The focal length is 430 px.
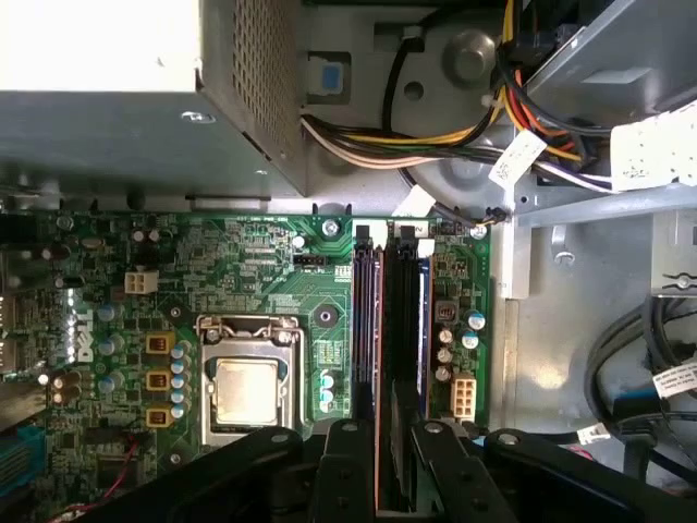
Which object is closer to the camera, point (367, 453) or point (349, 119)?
point (367, 453)

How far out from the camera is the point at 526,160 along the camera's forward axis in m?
0.184

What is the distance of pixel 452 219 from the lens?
207mm

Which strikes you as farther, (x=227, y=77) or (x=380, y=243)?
(x=380, y=243)

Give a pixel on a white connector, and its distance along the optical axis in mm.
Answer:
(463, 396), 203 mm

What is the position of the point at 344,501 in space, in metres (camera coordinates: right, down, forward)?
(-0.001, 0.042, 0.077)

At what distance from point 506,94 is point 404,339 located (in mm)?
114

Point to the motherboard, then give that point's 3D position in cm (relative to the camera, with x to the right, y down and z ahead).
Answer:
(273, 283), at (-3.7, 0.9, 21.3)

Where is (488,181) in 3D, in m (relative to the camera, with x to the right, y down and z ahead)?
(0.072, -0.044, 0.221)

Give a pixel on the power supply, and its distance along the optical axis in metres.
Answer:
(110, 88), 0.069 metres

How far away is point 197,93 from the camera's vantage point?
69 millimetres

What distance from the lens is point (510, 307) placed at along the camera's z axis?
228mm

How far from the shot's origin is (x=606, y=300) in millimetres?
229

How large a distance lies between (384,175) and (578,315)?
128mm

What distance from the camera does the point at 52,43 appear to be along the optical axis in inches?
2.69

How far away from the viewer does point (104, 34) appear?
0.223ft

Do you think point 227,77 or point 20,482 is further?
point 20,482

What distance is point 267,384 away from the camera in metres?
0.211

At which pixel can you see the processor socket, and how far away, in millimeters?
[245,393], 211 millimeters

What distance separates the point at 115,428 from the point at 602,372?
0.256 m

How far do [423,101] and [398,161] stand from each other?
3.6 centimetres
